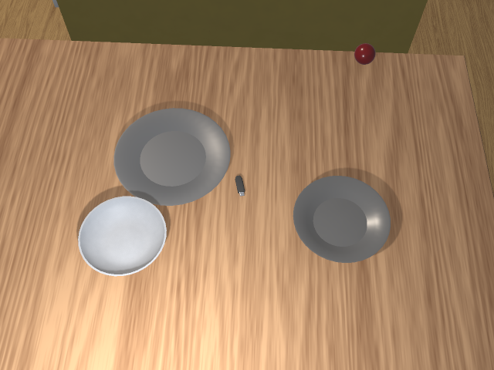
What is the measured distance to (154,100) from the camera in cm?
107.9

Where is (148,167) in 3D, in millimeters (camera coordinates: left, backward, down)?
(181, -996, -32)

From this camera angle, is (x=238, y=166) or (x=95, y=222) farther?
(x=238, y=166)

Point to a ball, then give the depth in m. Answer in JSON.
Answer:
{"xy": [364, 54], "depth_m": 1.097}

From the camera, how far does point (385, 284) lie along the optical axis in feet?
2.931

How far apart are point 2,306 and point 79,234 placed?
0.163 m

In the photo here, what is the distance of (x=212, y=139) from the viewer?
3.345 feet

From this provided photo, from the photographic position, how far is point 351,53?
3.759ft

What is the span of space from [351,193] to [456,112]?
29.5 centimetres

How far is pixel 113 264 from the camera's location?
89.8 cm

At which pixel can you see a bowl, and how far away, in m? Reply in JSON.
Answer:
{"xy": [122, 236], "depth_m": 0.927}

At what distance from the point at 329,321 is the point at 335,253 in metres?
0.114

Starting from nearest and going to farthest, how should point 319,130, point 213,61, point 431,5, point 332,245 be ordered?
point 332,245 < point 319,130 < point 213,61 < point 431,5

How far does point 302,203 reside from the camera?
947 millimetres

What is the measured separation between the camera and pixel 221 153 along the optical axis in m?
1.003

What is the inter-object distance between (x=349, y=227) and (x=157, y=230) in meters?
0.329

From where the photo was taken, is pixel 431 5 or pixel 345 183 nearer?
pixel 345 183

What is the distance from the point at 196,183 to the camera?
0.976 m

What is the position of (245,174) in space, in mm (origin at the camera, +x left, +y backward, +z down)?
(4, -995, -19)
